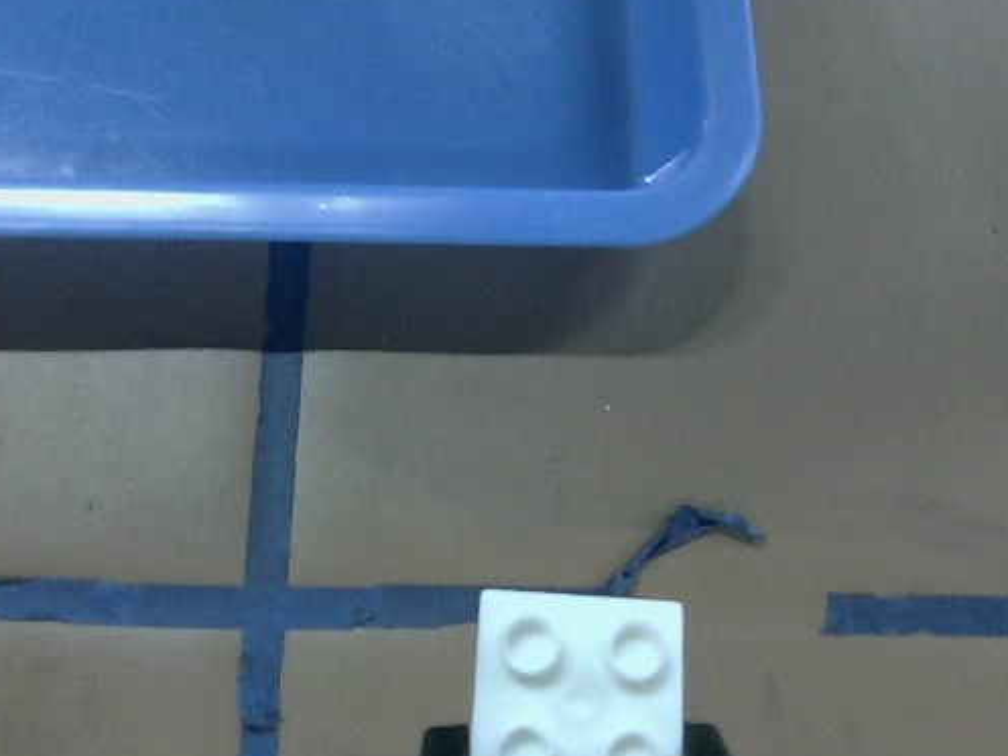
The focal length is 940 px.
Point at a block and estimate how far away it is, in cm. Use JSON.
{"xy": [574, 730], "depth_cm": 14.0}
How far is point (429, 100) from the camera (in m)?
0.260
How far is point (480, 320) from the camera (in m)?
0.244
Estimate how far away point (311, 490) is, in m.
0.229
